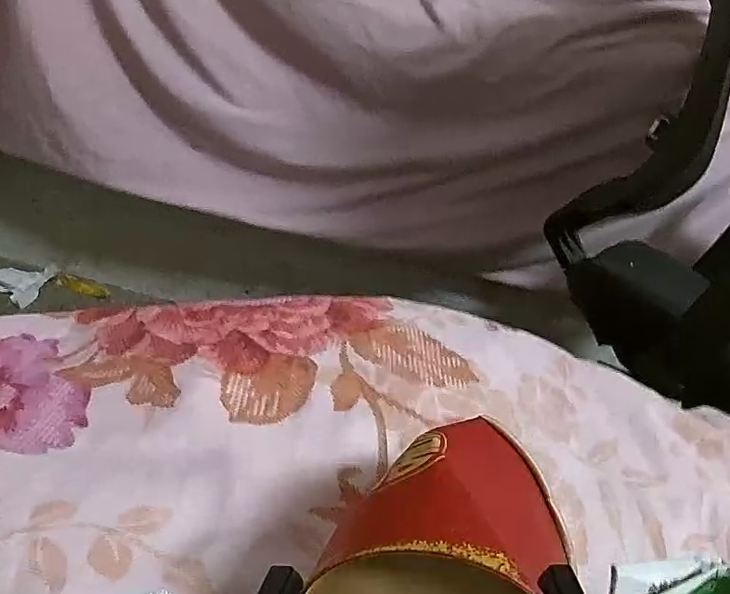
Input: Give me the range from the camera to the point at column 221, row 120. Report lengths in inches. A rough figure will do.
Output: 34
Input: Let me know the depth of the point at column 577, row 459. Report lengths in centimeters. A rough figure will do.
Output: 22
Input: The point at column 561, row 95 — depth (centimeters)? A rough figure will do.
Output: 87
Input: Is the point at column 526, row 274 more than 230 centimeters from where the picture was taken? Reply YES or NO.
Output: NO
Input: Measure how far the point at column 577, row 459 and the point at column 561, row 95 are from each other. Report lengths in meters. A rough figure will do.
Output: 0.81
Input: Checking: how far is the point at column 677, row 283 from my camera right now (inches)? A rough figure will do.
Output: 28
